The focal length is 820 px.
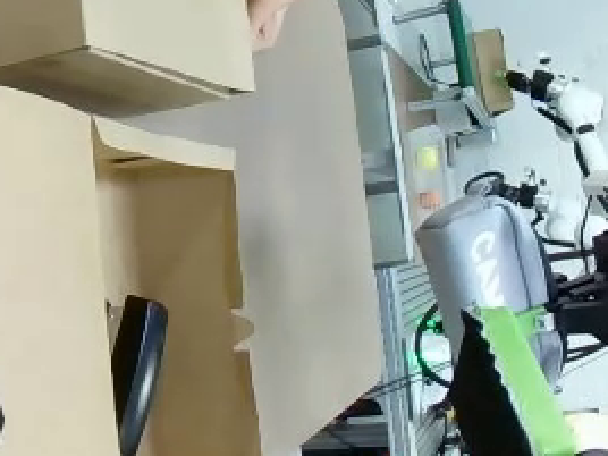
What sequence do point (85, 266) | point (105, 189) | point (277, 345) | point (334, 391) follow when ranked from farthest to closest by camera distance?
point (334, 391), point (277, 345), point (105, 189), point (85, 266)

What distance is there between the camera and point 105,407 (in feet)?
1.19

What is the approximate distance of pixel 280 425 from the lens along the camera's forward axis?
2.684 ft

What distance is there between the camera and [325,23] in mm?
1155

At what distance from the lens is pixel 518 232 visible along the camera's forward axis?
0.72 meters

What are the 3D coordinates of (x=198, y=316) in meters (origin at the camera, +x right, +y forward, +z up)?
(-0.071, 0.561, -0.061)

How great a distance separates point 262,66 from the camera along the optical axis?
87.2 centimetres

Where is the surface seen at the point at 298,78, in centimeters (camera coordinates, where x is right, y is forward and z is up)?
(-0.5, 99.5, 18.2)

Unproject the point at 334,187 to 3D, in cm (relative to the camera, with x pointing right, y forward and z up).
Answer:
(4.1, 108.2, 5.3)

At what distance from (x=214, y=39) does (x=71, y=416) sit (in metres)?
0.29

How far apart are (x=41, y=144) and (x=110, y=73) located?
11.7 cm

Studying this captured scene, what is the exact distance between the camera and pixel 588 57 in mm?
3469

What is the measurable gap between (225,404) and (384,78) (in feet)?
5.68

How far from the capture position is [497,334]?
12.9 cm

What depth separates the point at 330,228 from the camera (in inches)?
41.14

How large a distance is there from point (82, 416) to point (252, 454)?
0.749 feet

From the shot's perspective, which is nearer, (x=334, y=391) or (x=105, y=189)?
(x=105, y=189)

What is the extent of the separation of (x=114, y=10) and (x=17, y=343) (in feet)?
0.64

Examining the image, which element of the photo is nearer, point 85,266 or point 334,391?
point 85,266

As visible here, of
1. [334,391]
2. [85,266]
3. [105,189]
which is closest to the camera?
[85,266]

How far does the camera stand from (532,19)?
3.53m

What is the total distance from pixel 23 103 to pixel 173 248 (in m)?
0.26
